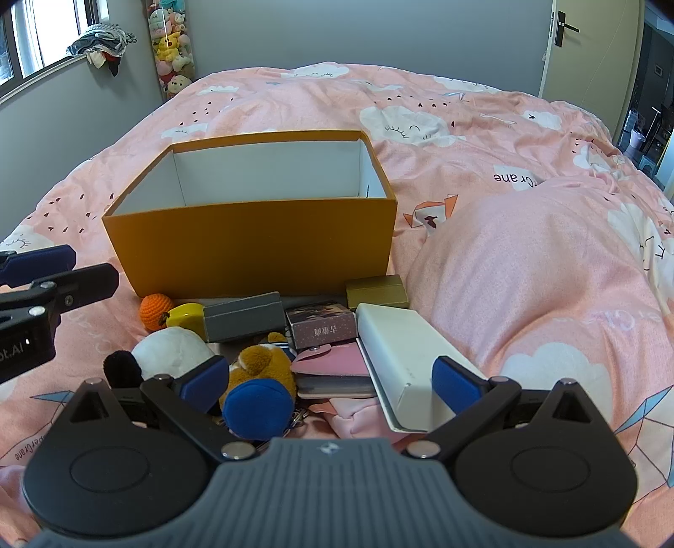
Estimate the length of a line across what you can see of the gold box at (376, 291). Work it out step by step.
Real span ≈ 5.8 cm
Edge pixels: (346, 292), (406, 291)
Span in the image = √((406 - 346)² + (292 - 291)²) = 60 px
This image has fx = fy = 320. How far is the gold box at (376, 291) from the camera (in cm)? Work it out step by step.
Distance from the camera = focal length · real span / span in the image = 320 · 5.8 / 60 = 30.9 cm
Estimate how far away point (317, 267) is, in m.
0.311
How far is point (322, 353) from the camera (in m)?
0.258
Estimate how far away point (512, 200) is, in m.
0.275
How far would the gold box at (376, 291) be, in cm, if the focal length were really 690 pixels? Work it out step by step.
Distance from the camera = focal length · real span / span in the image = 690 · 5.8 / 60 = 66.7 cm
